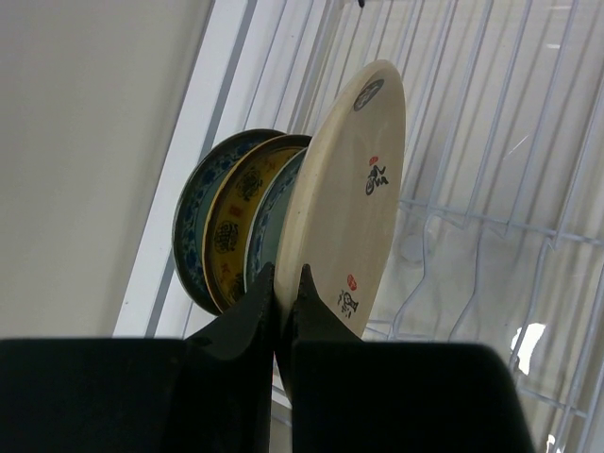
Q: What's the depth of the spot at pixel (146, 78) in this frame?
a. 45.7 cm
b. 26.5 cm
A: a
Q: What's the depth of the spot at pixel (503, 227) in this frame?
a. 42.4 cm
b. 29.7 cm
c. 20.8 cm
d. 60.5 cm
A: b
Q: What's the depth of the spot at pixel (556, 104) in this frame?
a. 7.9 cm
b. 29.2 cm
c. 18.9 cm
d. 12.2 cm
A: b
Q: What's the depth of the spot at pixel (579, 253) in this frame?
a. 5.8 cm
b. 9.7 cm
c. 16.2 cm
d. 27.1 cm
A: d
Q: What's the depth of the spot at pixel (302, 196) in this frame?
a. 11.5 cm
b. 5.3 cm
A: a
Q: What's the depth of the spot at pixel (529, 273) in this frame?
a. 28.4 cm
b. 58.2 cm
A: a
